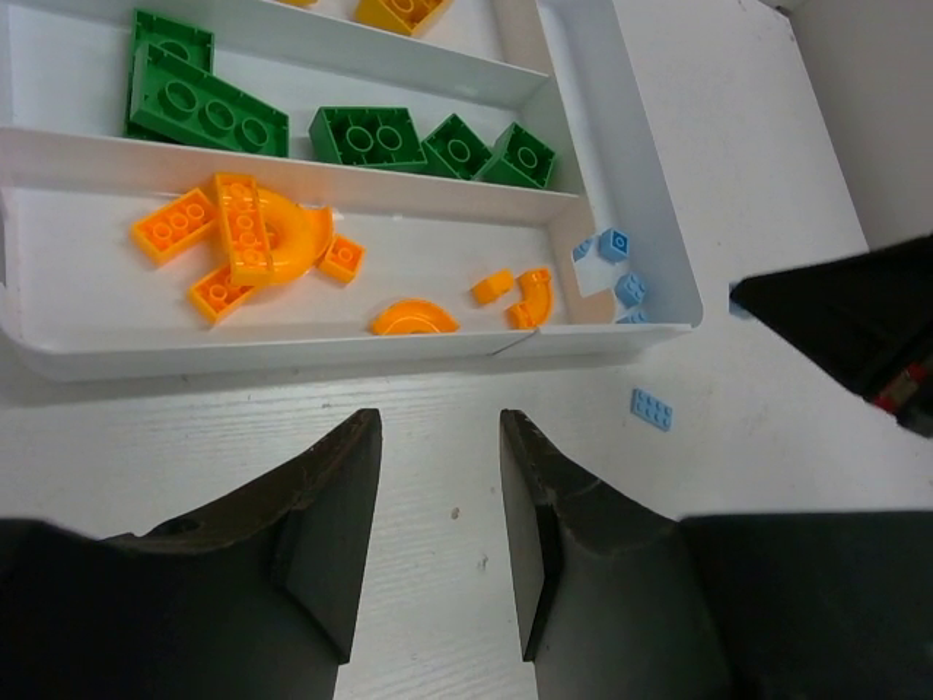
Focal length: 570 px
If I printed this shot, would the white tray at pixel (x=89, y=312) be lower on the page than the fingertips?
No.
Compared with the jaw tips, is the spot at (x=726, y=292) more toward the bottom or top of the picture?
Top.
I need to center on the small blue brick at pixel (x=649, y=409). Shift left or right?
Right.
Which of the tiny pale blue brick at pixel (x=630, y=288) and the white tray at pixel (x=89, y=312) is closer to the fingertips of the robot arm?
The white tray.
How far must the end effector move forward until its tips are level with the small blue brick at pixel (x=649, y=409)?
0.116 metres.
